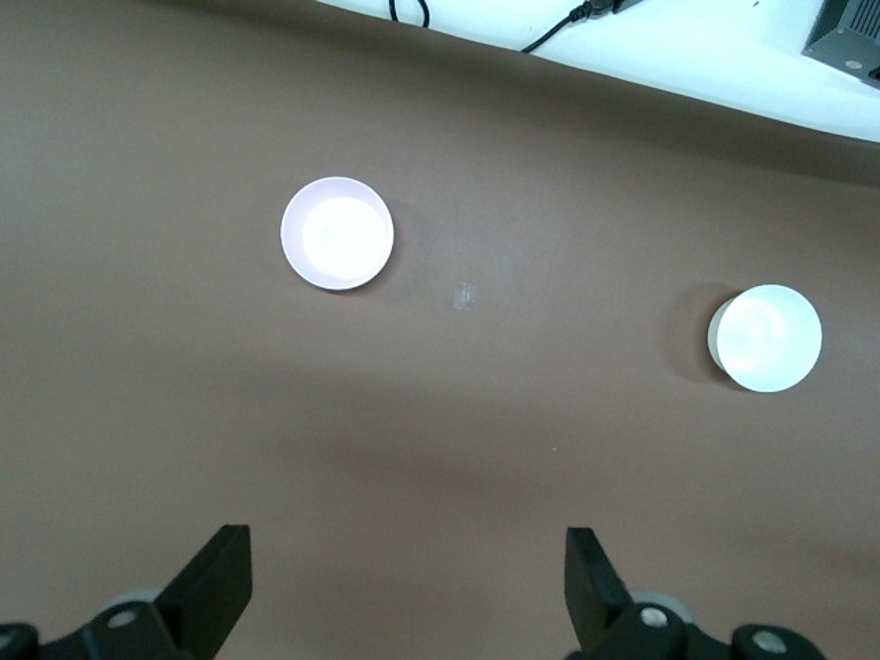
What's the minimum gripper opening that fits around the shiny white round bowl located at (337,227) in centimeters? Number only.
12.3
